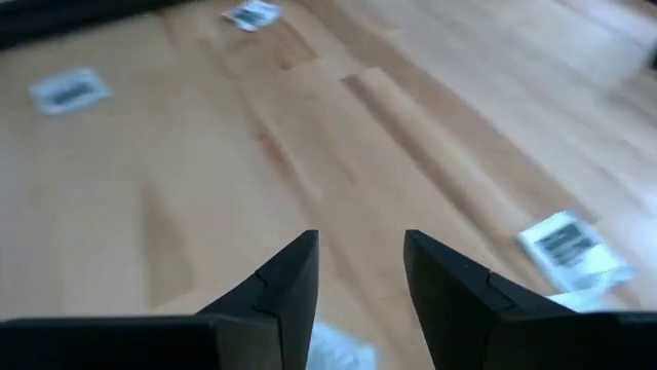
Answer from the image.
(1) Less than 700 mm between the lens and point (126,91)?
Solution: yes
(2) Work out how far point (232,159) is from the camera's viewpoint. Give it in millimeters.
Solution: around 270 mm
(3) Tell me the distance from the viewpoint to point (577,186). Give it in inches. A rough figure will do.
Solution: around 10 in
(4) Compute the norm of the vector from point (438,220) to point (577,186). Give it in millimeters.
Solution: around 117 mm
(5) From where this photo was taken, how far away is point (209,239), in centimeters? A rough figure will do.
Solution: around 23 cm
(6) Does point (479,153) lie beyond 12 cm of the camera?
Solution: yes
